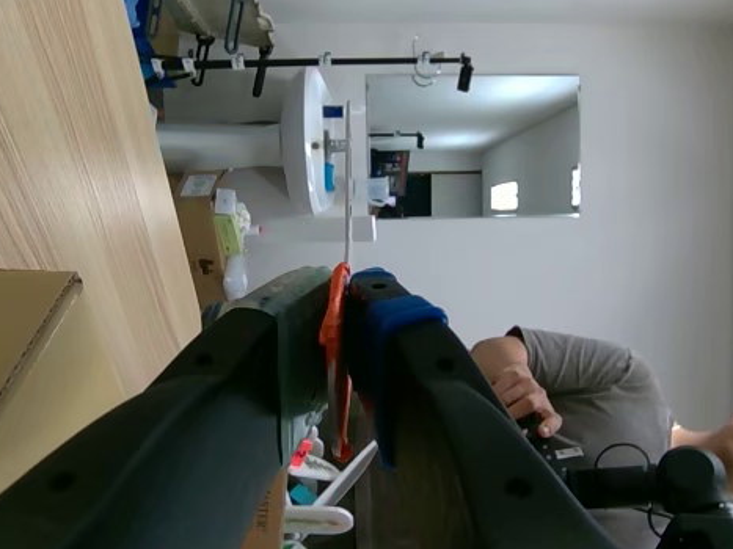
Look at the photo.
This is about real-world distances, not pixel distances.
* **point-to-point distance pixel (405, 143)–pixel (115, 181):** 2.4 metres
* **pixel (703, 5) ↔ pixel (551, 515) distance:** 2.7 metres
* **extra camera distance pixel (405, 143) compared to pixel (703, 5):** 0.5 metres
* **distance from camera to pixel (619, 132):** 2.4 metres
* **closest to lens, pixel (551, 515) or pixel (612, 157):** pixel (551, 515)
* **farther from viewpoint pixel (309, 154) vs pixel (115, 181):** pixel (309, 154)
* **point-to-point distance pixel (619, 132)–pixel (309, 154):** 1.3 metres
